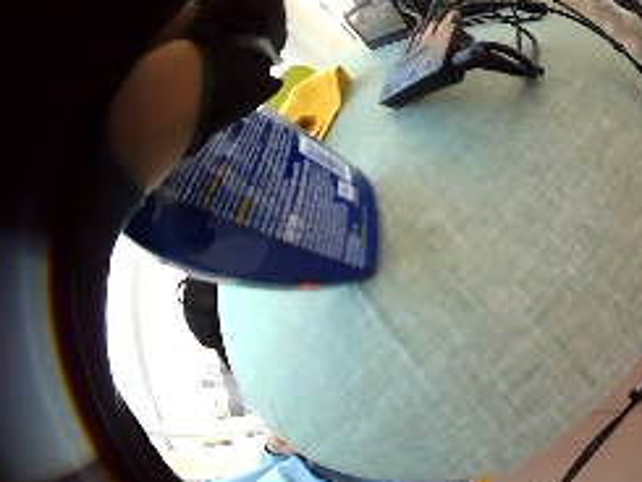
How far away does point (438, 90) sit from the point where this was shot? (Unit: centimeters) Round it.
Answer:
11
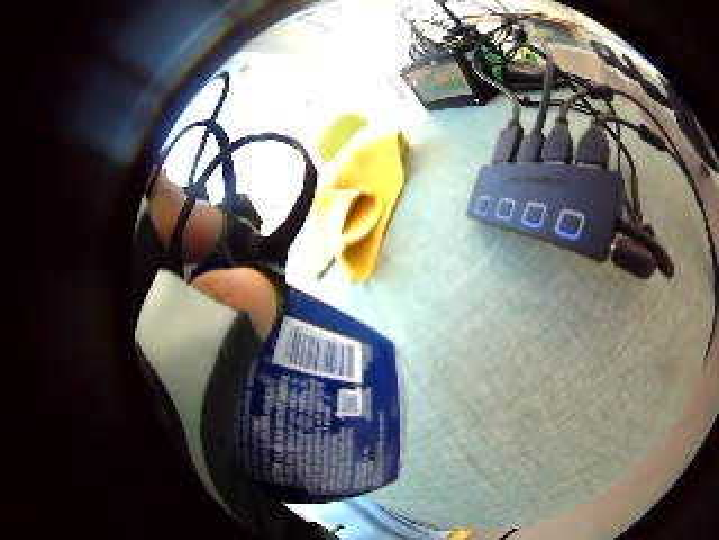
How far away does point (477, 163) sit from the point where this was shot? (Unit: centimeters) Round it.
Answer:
14
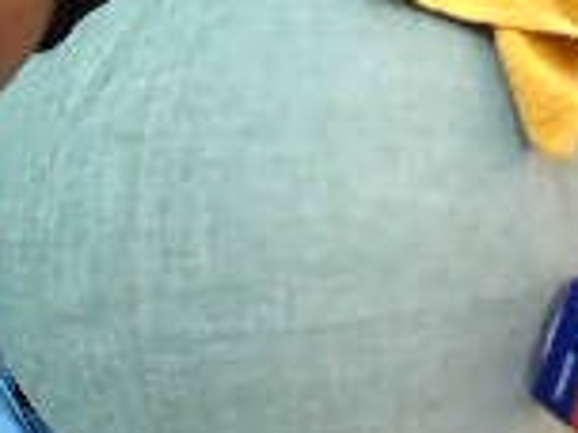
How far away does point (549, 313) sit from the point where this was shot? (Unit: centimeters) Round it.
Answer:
12
